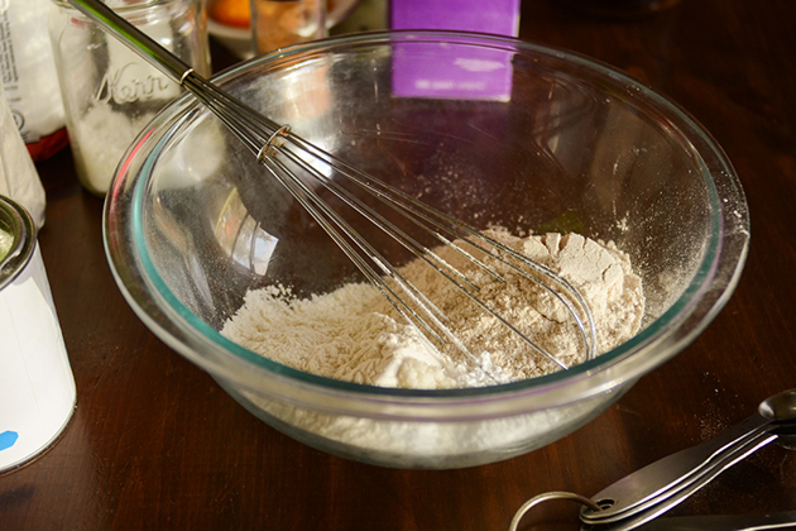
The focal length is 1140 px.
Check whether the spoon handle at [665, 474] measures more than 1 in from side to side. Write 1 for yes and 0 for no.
0
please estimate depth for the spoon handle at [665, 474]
approx. 39.9 cm
